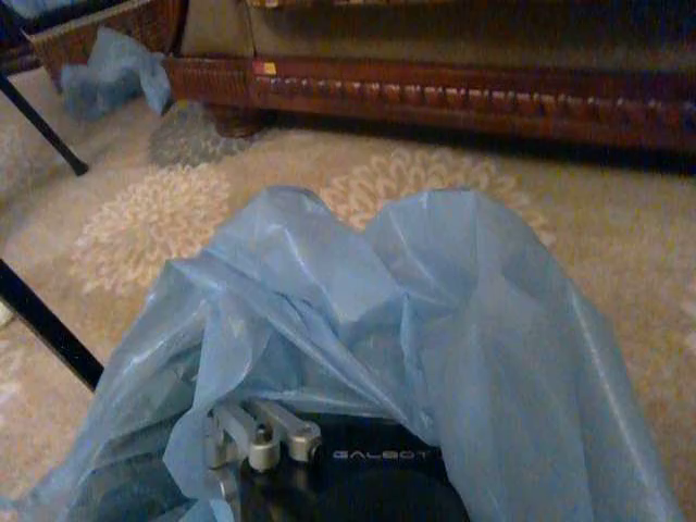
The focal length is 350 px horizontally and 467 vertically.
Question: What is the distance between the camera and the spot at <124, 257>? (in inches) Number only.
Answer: 27.2

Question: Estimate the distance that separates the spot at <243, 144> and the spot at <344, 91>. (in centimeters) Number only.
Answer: 32.1

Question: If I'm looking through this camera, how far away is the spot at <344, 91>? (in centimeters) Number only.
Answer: 72.0

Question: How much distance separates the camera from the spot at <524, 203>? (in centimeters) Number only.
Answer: 64.2

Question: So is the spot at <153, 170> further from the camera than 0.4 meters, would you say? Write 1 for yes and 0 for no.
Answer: 1

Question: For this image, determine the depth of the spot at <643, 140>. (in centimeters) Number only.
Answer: 55.9

